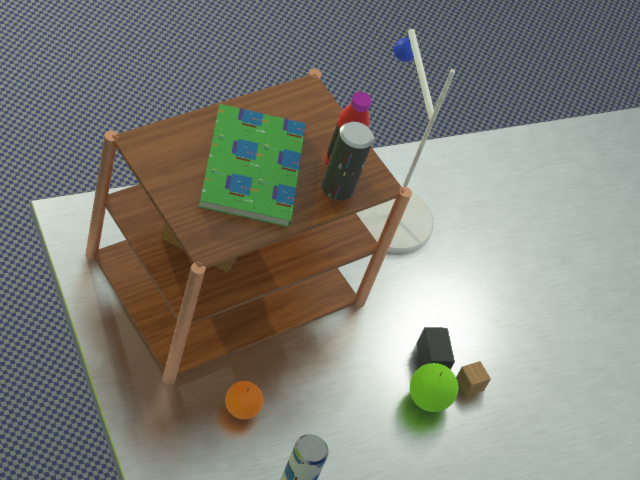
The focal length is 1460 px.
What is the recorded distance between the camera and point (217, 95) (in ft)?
12.020

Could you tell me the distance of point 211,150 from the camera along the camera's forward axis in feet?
7.432

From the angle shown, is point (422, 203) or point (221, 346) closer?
point (221, 346)

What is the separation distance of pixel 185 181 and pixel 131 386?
1.184ft

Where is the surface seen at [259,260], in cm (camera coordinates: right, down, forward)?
(-9.8, 3.3, 236.7)

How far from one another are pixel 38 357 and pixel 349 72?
121.1cm

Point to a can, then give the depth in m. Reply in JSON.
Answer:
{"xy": [347, 160], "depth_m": 2.204}

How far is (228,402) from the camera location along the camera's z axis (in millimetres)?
2334

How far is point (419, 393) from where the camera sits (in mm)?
2409

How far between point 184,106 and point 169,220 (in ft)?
4.817

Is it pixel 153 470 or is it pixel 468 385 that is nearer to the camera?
pixel 153 470

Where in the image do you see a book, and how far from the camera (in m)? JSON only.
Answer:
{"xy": [253, 165], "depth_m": 2.266}

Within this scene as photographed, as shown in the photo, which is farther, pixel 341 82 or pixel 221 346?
pixel 341 82

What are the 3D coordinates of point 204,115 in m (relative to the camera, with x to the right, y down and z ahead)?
(-0.185, -0.199, 2.329)

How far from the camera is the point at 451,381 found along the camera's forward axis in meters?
2.414

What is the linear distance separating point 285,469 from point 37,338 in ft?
3.385

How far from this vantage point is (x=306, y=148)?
233.5cm

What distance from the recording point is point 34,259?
323.6 centimetres

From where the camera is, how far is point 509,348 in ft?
8.443
